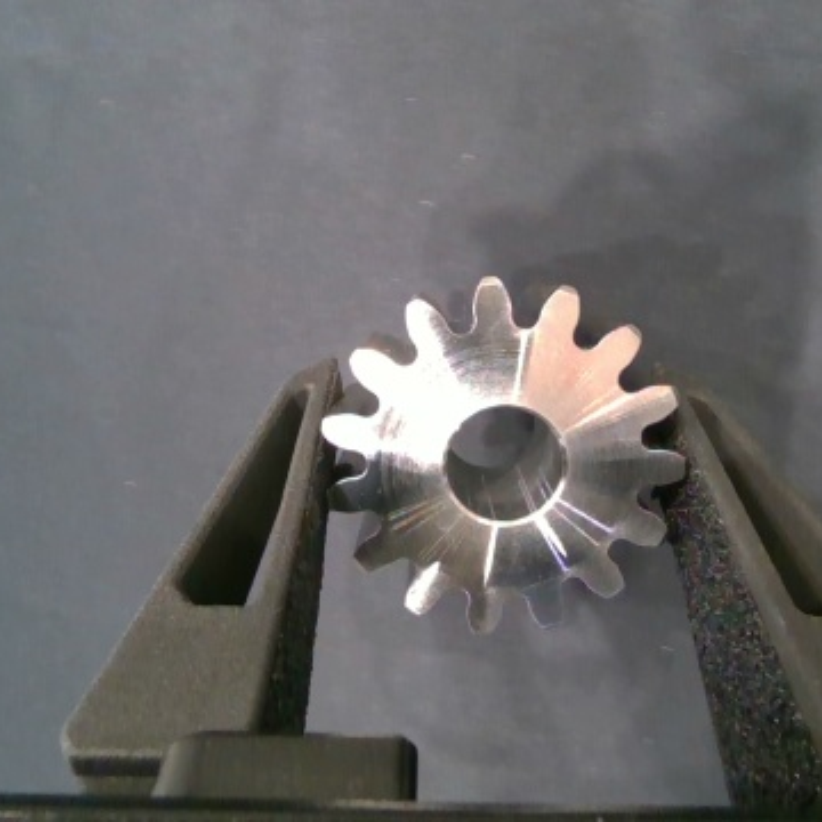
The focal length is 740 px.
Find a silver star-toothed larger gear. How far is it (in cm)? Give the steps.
Pixel: (498, 526)
Opposite edges: (478, 285), (530, 607)
Size in the image = √((530 - 478)² + (607 - 285)²) = 326 px
Physical size ≈ 4.7 cm
Depth = focal length × physical size / size in the image = 740 × 4.7 / 326 = 10.7 cm
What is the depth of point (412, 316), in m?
0.101
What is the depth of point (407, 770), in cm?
6.1
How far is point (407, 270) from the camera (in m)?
0.156
